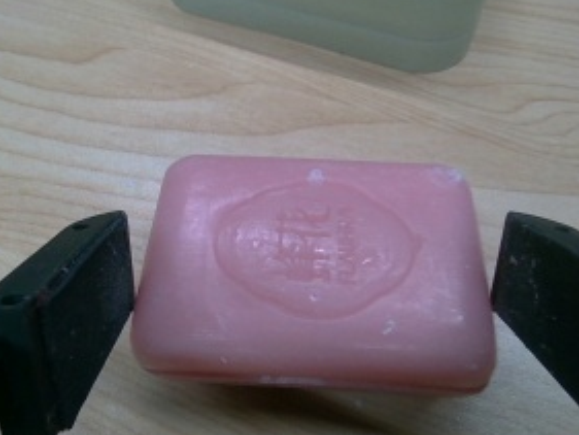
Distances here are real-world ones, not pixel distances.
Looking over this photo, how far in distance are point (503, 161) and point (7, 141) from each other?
163mm

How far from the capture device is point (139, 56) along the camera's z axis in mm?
166

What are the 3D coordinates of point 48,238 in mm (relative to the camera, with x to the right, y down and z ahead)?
(-71, 6, 130)

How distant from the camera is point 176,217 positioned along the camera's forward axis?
0.089 metres

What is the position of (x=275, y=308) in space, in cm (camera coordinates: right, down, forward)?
(-0.3, 1.8, 9.0)

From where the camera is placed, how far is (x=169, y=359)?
0.089 m

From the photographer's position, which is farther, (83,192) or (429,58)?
(429,58)

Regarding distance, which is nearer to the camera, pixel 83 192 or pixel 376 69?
pixel 83 192

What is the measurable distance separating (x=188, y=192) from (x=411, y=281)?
0.165 feet

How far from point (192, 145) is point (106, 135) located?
0.030m

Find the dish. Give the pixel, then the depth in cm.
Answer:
(334, 7), 15.3 cm

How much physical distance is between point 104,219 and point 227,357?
0.037 meters

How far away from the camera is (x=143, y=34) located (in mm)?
171

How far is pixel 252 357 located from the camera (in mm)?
92

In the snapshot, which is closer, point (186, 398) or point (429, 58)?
point (186, 398)

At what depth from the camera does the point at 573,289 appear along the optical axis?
0.246 ft

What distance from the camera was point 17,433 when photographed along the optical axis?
64mm

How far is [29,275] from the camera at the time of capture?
67mm
